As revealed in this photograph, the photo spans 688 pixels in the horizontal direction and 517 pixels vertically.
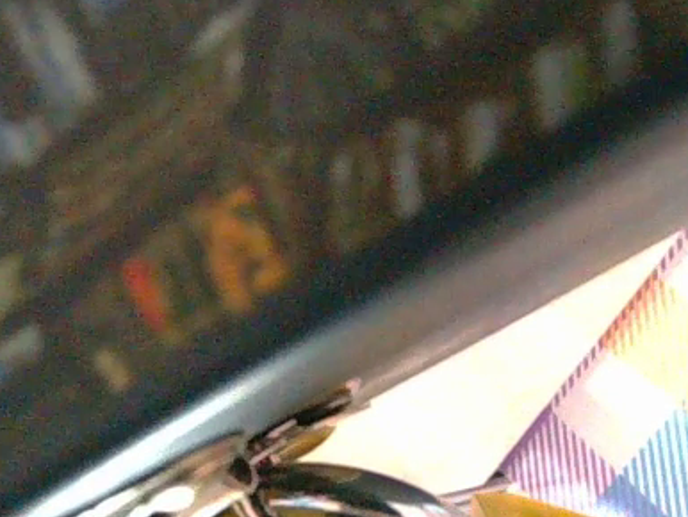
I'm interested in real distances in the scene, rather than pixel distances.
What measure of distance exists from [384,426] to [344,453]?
0.03 meters

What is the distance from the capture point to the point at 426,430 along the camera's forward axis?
525mm

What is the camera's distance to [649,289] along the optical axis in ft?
2.27

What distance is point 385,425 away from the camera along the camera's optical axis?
0.47 meters

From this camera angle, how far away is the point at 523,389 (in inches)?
23.61

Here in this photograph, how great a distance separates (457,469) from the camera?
61.7 cm

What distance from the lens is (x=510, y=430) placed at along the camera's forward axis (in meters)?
0.65

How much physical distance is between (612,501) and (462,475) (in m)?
0.17

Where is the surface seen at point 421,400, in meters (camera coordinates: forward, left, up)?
(0.485, -0.054, -0.099)

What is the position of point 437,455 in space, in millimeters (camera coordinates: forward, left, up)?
(571, -77, -161)

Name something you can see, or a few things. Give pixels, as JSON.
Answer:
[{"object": "metal clasp", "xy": [286, 430]}]

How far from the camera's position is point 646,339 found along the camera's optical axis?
68.8 centimetres

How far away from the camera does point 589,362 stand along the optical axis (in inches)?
28.37
